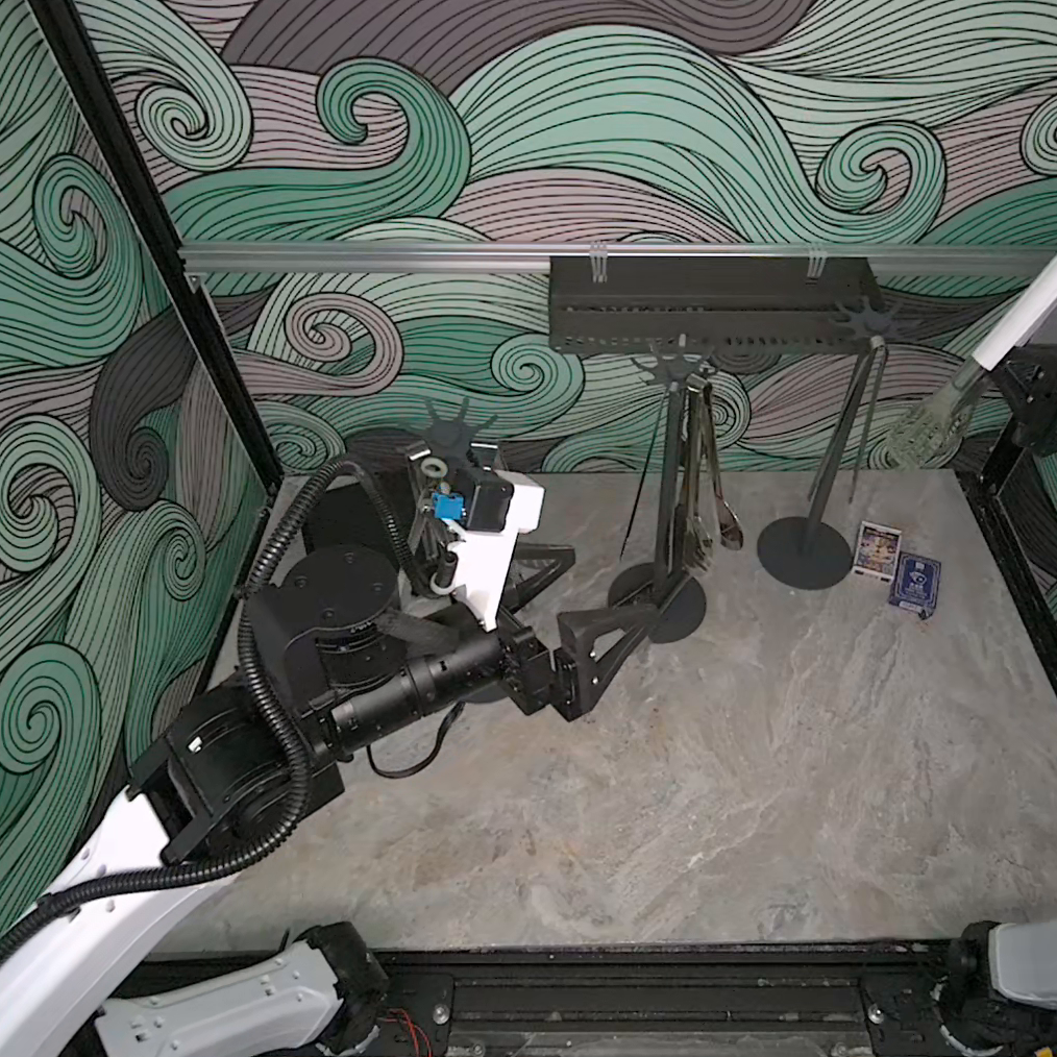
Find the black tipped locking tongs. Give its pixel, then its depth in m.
(698, 399), 0.750 m
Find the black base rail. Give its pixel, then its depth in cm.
(913, 994), 75.9 cm
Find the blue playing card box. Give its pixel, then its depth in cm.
(914, 585), 107.7 cm
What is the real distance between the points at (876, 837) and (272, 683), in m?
0.721
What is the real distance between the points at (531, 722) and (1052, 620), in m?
0.781
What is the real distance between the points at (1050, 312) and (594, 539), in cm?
70.2
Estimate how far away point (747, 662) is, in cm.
101.8
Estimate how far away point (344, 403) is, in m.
1.176
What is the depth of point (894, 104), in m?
0.859
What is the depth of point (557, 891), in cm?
82.8
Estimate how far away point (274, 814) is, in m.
0.388
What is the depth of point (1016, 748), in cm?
93.2
